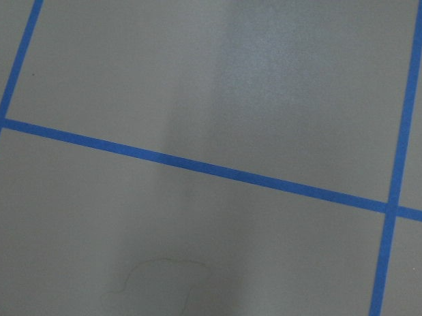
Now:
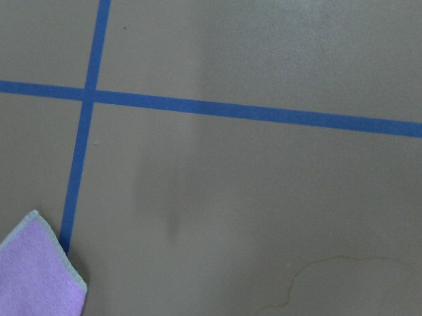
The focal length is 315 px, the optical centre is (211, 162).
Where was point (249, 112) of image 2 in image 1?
[115, 148]
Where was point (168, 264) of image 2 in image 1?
[40, 256]
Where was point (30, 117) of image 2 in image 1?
out of view
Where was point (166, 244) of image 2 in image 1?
[41, 240]
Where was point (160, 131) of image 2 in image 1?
[49, 154]
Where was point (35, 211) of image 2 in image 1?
out of view
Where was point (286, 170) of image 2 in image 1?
[136, 193]
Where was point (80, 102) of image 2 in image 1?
out of view
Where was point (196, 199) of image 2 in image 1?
[68, 208]
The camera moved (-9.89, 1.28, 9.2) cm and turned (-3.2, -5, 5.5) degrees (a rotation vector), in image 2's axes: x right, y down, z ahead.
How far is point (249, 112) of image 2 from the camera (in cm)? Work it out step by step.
Match in image 1: (115, 148)
Lens distortion: small
Corrected for the turn = (115, 148) rotated by (3.2, 5, -5.5) degrees = (142, 139)
Parallax in x = 142 - 249 = -107 px
Pixels from centre = 142 - 211 = -69 px
Depth = (focal length * move right - pixels from centre * move ahead) / parallax = (315 * (-9.89) - (-69) * 9.2) / (-107) = (-3115.35 - (-634.8)) / (-107) = -2480.55 / (-107) = 23.2 cm
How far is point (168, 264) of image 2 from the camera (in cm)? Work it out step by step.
Match in image 1: (40, 256)
Lens distortion: small
Corrected for the turn = (40, 256) rotated by (3.2, 5, -5.5) degrees = (85, 247)
Parallax in x = 85 - 168 = -83 px
Pixels from centre = 85 - 211 = -126 px
Depth = (focal length * move right - pixels from centre * move ahead) / parallax = (315 * (-9.89) - (-126) * 9.2) / (-83) = (-3115.35 - (-1159.2)) / (-83) = -1956.15 / (-83) = 23.6 cm
